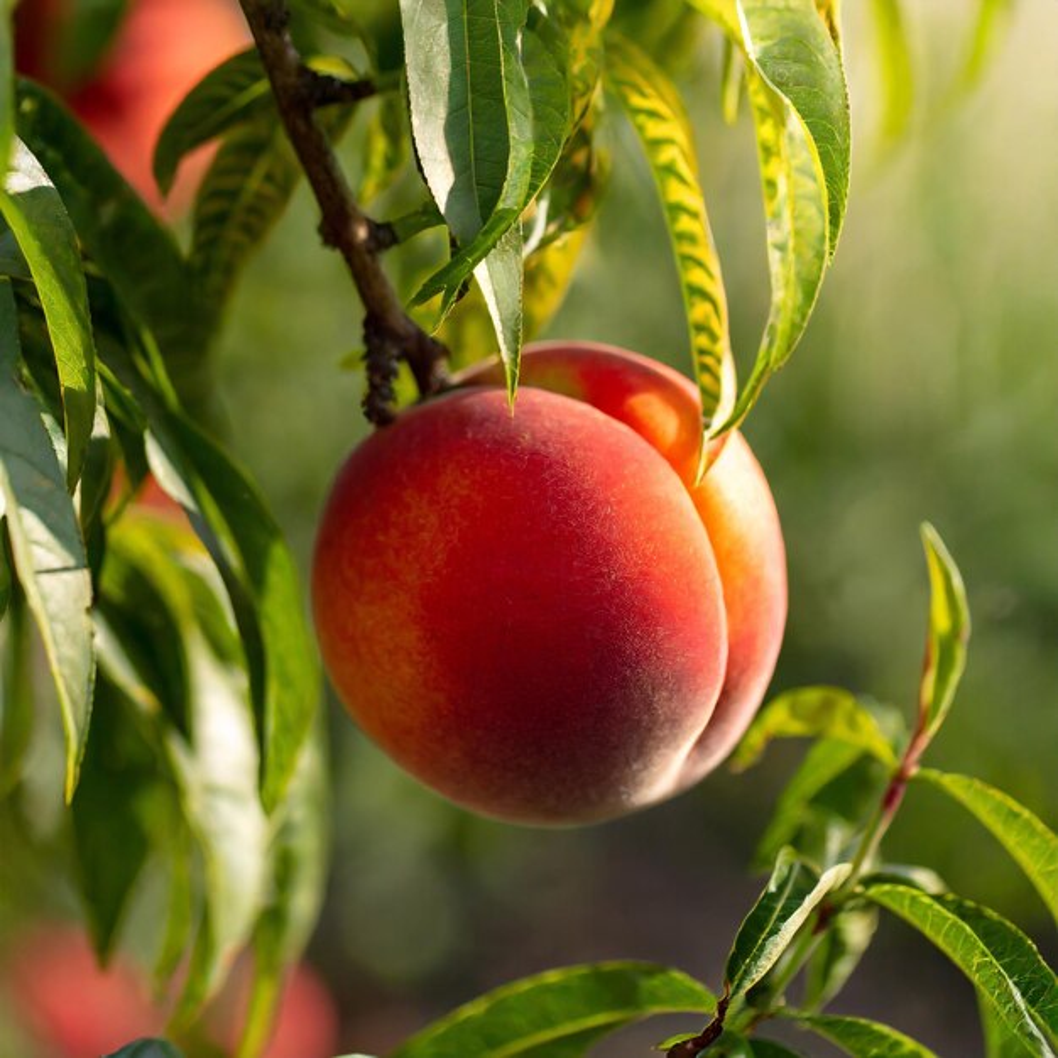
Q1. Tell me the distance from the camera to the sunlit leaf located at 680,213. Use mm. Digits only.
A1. 353

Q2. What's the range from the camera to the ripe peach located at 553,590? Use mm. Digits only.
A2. 332

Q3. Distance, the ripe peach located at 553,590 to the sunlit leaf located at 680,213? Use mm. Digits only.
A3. 65

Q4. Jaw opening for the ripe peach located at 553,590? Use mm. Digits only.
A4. 72

